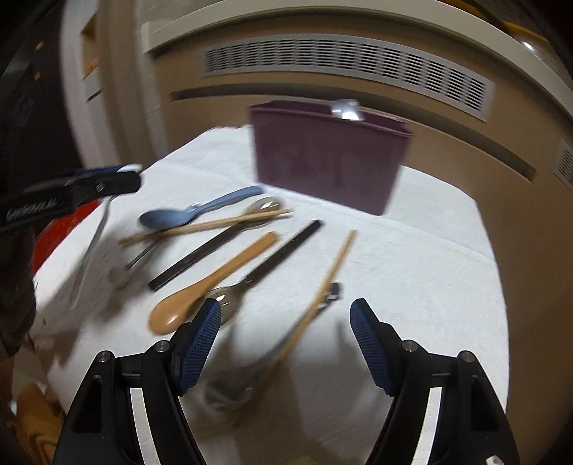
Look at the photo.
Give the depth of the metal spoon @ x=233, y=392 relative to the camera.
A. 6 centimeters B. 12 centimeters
B.
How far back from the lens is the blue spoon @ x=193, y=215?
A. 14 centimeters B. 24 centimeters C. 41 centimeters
B.
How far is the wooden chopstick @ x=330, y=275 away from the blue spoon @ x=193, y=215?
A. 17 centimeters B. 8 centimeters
A.
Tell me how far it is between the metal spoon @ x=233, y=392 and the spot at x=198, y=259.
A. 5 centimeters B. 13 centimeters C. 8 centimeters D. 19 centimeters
B.
